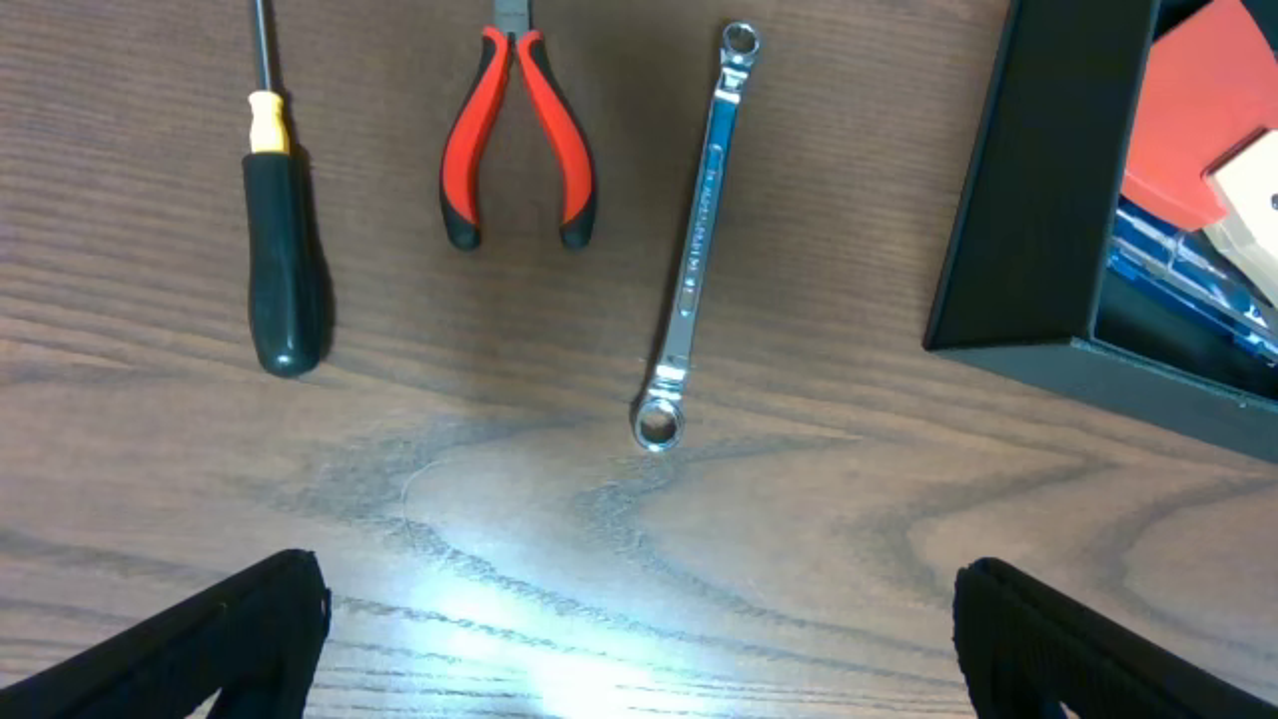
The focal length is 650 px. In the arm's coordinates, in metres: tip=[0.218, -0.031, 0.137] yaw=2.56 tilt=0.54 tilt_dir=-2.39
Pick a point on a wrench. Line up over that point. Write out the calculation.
Wrench: pixel (659, 408)
Spot straight below the gripper: (585, 478)
Offset right in the picture ≈ 0.027 m
Offset up in the picture ≈ 0.026 m
Picture right, in the arm's axes = (cos(yaw), sin(yaw)) = (cos(2.56), sin(2.56)) = (-0.836, 0.549)
Picture up, in the arm's axes = (-sin(yaw), cos(yaw)) = (-0.549, -0.836)
Move = offset right × picture right + offset up × picture up = 0.027 × (-0.836, 0.549) + 0.026 × (-0.549, -0.836) = (-0.037, -0.007) m
Target = tip + move = (0.218, -0.031) + (-0.037, -0.007) = (0.181, -0.038) m
Distance to move = √((-0.037)² + (-0.007)²) = 0.038 m
Lined up to begin with (within 0.02 m)? 0.038 ≥ 0.02, so no
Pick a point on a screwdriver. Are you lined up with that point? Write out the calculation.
Screwdriver: pixel (286, 290)
Spot straight below the gripper: (585, 478)
Offset right in the picture ≈ -0.101 m
Offset up in the picture ≈ 0.064 m
Picture right, in the arm's axes = (cos(yaw), sin(yaw)) = (cos(2.56), sin(2.56)) = (-0.836, 0.549)
Picture up, in the arm's axes = (-sin(yaw), cos(yaw)) = (-0.549, -0.836)
Move = offset right × picture right + offset up × picture up = -0.101 × (-0.836, 0.549) + 0.064 × (-0.549, -0.836) = (0.049, -0.109) m
Target = tip + move = (0.218, -0.031) + (0.049, -0.109) = (0.267, -0.140) m
Distance to move = √(0.049² + (-0.109)²) = 0.120 m
Lined up (within 0.02 m)? 0.120 ≥ 0.02, so no
